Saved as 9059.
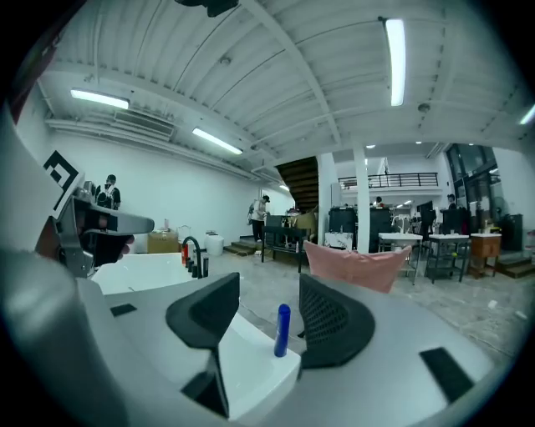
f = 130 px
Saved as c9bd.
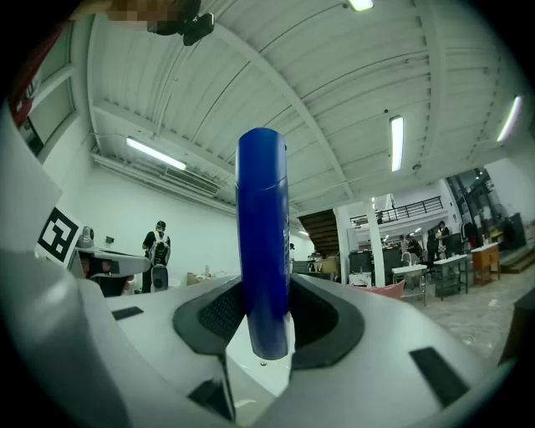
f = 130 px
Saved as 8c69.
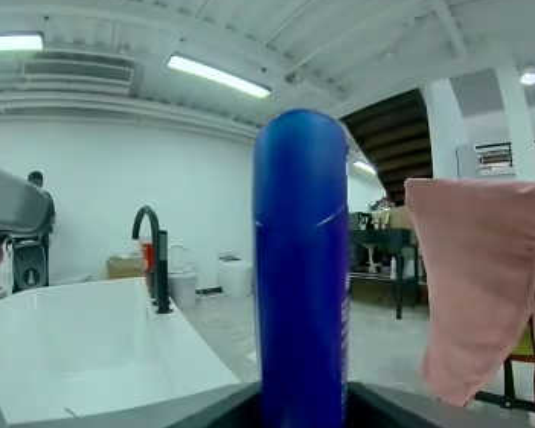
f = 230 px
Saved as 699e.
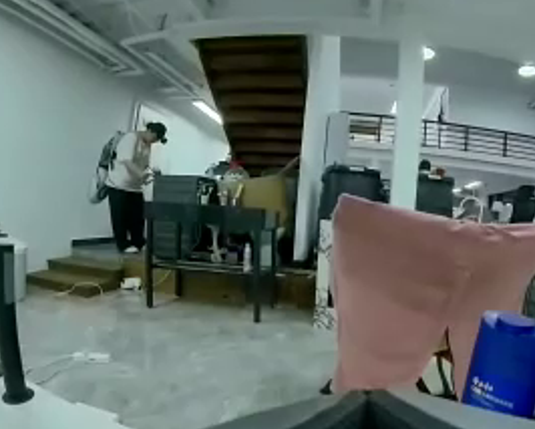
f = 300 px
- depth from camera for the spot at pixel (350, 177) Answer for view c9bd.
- The spot at pixel (350, 177) sits about 257cm away.
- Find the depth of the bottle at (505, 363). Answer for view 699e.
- About 14cm.
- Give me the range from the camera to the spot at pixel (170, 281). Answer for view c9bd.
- Depth: 214cm.
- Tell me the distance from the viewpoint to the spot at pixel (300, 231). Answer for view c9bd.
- Its depth is about 578cm.
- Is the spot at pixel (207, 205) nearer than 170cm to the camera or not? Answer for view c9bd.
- No
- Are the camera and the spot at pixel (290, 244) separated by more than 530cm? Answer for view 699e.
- No
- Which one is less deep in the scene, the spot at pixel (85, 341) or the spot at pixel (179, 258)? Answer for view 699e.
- The closer one is the spot at pixel (85, 341).
